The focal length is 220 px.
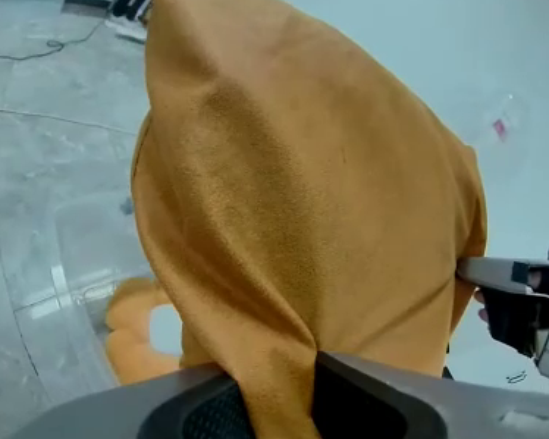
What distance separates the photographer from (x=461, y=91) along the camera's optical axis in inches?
42.62

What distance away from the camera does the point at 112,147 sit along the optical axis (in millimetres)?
724

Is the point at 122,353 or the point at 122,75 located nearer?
the point at 122,353

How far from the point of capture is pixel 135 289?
516 millimetres

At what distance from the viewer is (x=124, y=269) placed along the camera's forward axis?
530 millimetres

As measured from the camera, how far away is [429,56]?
1148 mm

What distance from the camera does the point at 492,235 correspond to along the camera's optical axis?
111.2 centimetres

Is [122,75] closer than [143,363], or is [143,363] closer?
[143,363]

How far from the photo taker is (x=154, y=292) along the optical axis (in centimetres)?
54.3

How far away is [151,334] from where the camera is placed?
0.480m

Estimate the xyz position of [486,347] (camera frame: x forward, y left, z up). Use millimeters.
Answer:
(860, -1239, -719)

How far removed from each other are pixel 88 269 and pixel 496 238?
2039 mm

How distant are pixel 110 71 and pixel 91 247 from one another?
1081 millimetres

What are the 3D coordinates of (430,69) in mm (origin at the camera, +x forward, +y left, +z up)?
(1164, -1006, 1023)

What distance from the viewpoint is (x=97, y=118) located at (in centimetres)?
75.4

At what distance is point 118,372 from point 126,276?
23.8 cm

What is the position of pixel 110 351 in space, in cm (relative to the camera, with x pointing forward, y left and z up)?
(40.2, 38.4, -29.3)

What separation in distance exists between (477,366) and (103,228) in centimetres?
195.8

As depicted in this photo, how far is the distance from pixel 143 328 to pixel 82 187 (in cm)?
45.9

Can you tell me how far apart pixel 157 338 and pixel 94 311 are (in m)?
0.168

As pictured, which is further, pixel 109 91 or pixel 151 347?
pixel 109 91
